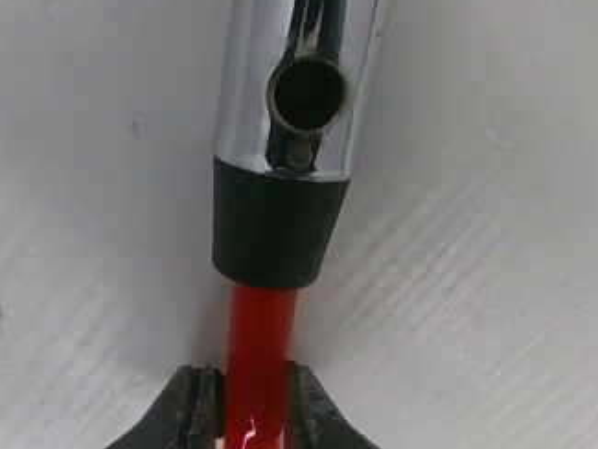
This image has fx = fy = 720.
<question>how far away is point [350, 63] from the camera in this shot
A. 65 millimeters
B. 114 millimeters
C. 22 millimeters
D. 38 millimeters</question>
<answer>B</answer>
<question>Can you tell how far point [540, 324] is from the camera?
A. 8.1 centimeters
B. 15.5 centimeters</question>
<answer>B</answer>
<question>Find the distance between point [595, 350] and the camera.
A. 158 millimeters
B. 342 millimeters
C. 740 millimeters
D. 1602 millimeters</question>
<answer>A</answer>
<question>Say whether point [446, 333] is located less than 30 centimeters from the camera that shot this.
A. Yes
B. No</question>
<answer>A</answer>
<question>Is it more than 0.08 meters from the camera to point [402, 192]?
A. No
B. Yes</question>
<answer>B</answer>
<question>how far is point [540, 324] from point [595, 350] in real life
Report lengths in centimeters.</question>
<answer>1.5 centimeters.</answer>
